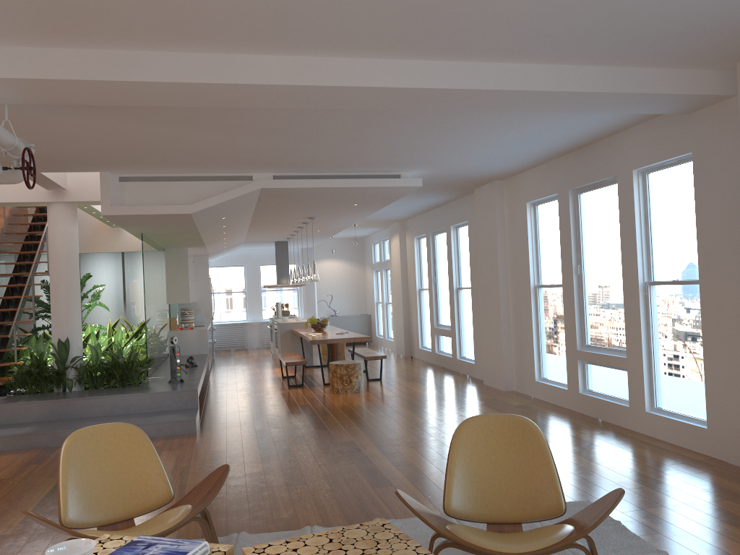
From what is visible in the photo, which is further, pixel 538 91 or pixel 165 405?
pixel 165 405

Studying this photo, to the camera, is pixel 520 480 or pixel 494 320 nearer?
pixel 520 480

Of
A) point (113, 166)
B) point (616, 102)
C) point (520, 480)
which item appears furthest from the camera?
point (113, 166)

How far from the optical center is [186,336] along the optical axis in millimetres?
11299

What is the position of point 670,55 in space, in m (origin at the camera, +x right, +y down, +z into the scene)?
(1.92, -1.42, 4.10)

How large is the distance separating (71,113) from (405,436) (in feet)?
12.7

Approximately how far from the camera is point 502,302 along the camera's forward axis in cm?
823

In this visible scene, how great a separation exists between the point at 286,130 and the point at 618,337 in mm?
3630

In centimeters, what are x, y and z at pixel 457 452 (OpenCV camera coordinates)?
(43, 85, 312)

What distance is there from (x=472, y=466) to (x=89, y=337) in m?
6.72

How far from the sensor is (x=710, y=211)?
477 centimetres

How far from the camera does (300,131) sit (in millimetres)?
5247

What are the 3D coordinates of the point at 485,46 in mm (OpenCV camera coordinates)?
(682, -1367, 3794)

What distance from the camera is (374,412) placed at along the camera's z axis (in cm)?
719

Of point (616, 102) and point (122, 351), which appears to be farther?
point (122, 351)

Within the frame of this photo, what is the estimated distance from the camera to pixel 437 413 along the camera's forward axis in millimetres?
6982

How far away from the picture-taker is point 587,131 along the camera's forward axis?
5.70 metres

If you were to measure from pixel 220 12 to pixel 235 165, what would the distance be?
3.36 meters

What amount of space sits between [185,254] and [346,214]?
11.2 ft

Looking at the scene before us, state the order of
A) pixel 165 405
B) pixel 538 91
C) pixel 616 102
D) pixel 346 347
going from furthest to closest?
pixel 346 347 → pixel 165 405 → pixel 616 102 → pixel 538 91

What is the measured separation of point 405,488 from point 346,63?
9.33ft

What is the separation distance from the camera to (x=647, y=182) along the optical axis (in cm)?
564

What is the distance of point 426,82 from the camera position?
398cm
